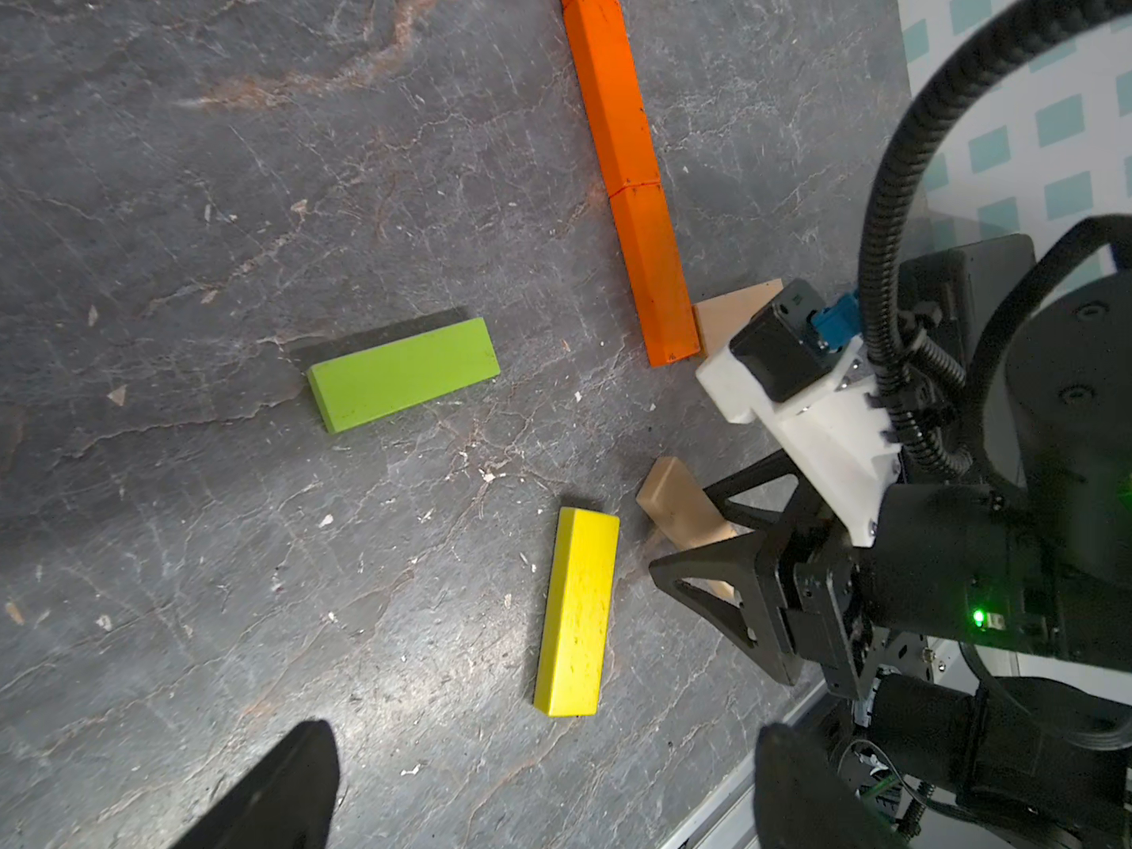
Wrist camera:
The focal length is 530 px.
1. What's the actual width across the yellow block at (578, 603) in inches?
1.2 in.
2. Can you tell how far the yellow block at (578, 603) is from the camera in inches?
9.9 in.
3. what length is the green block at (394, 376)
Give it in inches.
2.9 in.
